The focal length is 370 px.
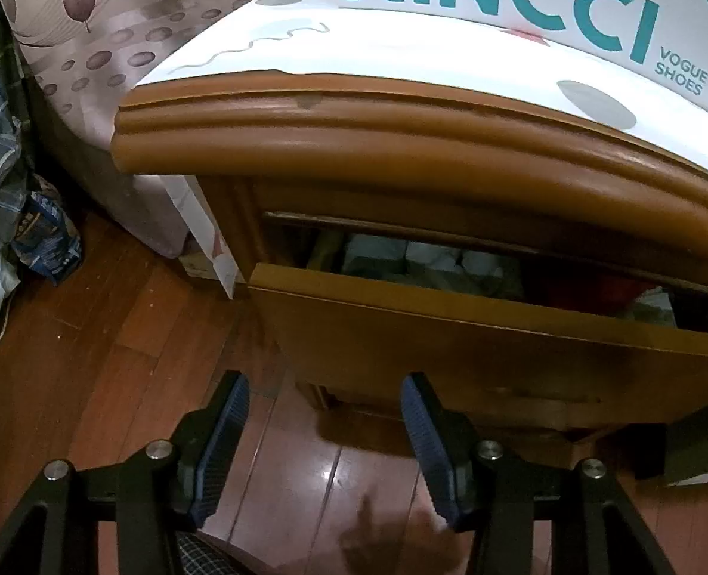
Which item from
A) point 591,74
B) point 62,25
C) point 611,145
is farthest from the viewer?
point 62,25

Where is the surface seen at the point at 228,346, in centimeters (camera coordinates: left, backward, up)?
(21.4, -59.9, -10.2)

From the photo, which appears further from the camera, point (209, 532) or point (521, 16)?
point (209, 532)

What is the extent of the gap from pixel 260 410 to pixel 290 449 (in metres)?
0.08

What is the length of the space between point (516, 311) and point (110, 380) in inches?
26.37

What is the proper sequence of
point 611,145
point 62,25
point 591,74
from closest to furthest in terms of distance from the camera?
point 611,145
point 591,74
point 62,25

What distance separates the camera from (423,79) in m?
0.13

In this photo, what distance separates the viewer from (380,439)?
51.4 centimetres

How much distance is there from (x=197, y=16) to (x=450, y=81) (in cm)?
48.1

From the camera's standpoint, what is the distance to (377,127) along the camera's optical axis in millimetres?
142

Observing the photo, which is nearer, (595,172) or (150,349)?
(595,172)

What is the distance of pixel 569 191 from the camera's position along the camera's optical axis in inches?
5.20

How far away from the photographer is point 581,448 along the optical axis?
0.47 metres

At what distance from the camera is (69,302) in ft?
2.15

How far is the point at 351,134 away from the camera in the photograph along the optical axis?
0.473 feet

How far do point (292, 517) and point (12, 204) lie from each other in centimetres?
78.3

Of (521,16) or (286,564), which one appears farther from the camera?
(286,564)

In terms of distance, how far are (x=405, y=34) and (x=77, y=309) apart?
827 mm

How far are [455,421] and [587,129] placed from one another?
0.13m

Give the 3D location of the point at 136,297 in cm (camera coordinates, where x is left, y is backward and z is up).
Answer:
(44.4, -65.8, -2.4)

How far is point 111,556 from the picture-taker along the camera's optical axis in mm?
377

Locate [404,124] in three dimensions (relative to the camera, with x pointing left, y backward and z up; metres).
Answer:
(-0.021, -0.139, 0.066)

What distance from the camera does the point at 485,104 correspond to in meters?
0.13
